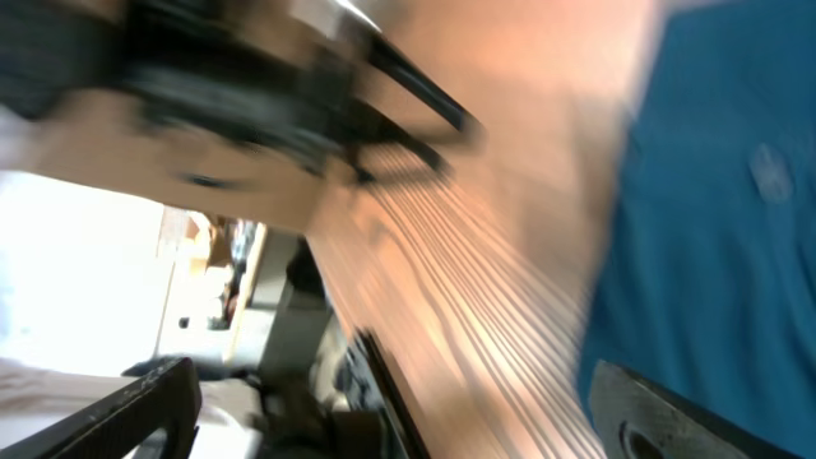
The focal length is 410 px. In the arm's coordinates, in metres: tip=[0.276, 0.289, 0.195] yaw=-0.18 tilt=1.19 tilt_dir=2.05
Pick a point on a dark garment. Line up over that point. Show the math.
Dark garment: at (704, 314)
Where the gripper would land: (760, 391)
Error right in the picture ≈ -0.014 m
Error up in the picture ≈ 0.039 m
Picture right, in the arm's axes = (cos(yaw), sin(yaw)) = (cos(-0.18), sin(-0.18)) = (0.984, -0.179)
Picture up, in the arm's axes = (-sin(yaw), cos(yaw)) = (0.179, 0.984)
Move = error right × picture right + error up × picture up = -0.014 × (0.984, -0.179) + 0.039 × (0.179, 0.984) = (-0.007, 0.041) m
Target = tip + move = (0.276, 0.289) + (-0.007, 0.041) = (0.269, 0.330) m
Distance to move = √((-0.007)² + 0.041²) = 0.042 m
Lined up before moving (within 0.02 m)? 0.042 ≥ 0.02, so no
